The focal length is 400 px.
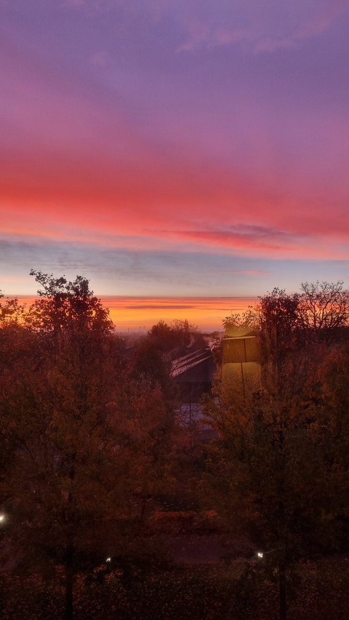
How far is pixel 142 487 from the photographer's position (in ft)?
37.4

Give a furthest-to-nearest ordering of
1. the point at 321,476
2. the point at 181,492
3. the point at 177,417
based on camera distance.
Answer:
the point at 177,417 > the point at 181,492 > the point at 321,476

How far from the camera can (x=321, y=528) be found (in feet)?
32.1

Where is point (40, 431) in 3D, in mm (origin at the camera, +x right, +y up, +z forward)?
(-3732, -3379, 11242)

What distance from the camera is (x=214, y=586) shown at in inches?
500

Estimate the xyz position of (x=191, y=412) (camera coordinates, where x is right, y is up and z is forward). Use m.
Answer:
(1.34, -8.06, 31.70)

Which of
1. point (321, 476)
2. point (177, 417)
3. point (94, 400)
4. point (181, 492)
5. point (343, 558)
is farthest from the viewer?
point (177, 417)

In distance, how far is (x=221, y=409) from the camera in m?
12.1

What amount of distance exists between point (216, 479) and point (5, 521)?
223 inches

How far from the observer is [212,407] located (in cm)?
1201

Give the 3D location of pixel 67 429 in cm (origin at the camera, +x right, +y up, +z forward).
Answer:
(-284, -316, 1069)

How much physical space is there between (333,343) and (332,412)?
22.7 metres

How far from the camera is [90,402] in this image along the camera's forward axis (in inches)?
448

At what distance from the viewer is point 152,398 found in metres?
17.5

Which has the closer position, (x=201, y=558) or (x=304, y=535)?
(x=304, y=535)

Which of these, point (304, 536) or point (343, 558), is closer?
point (304, 536)

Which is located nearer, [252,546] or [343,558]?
[252,546]

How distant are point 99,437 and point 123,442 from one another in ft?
2.45

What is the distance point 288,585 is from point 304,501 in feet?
7.17

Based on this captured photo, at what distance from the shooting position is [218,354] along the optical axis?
29.9m

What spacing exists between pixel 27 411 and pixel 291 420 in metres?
7.35

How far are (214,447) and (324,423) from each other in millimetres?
3205

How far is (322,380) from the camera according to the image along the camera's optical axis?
1172 cm
